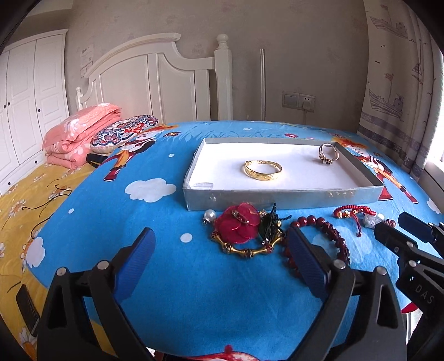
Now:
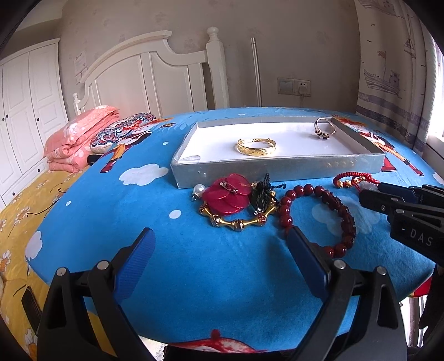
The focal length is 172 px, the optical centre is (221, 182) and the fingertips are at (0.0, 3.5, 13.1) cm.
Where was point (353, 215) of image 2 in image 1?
[348, 247]
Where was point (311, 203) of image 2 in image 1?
[312, 233]
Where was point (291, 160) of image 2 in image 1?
[296, 191]
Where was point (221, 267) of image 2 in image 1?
[232, 291]
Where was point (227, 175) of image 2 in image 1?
[238, 203]
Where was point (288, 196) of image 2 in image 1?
[292, 227]
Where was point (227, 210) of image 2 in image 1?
[239, 240]
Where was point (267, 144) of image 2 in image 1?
[273, 168]
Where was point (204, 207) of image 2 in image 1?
[216, 234]
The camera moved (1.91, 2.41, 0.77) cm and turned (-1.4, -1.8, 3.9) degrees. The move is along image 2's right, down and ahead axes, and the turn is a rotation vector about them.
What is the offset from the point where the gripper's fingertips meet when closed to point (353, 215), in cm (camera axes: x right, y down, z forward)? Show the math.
In image 1: (348, 247)
Lens distortion: too large to triangulate
Estimated depth: about 13.0 cm
Right of the camera: about 13.0 cm
Down from the camera: about 3.2 cm
Offset = (right, down, depth) - fingertips = (13.0, 3.2, 13.0) - (0.0, 3.5, 13.1) = (13.0, -0.3, -0.1) cm
Between the fingers? no
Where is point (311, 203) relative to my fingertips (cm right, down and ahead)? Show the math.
In image 1: (312, 233)
Lens distortion: too large to triangulate
Estimated depth: about 15.5 cm
Right of the camera: about 9.1 cm
Down from the camera: about 2.1 cm
Offset = (right, down, depth) - fingertips = (9.1, 2.1, 15.5) - (0.0, 3.5, 13.1) = (9.1, -1.4, 2.4) cm
Between the fingers? no
